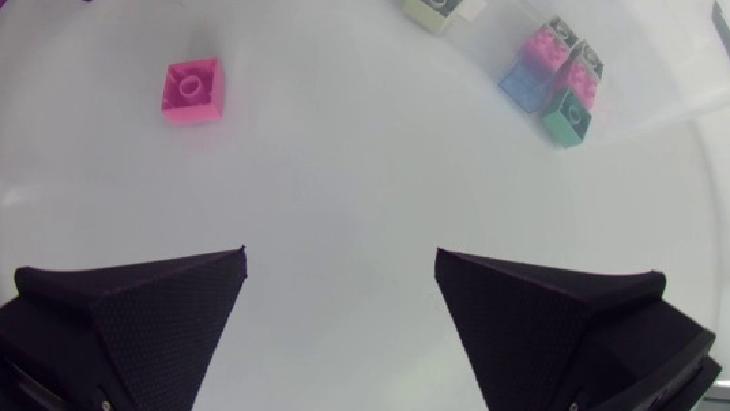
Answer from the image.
lens-to-pixel 206,79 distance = 5.8 inches
pixel 297,138 depth (from camera) = 6.5 inches
pixel 206,79 → pixel 362,158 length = 4.0 inches
pixel 496,377 range from camera = 2.6 inches
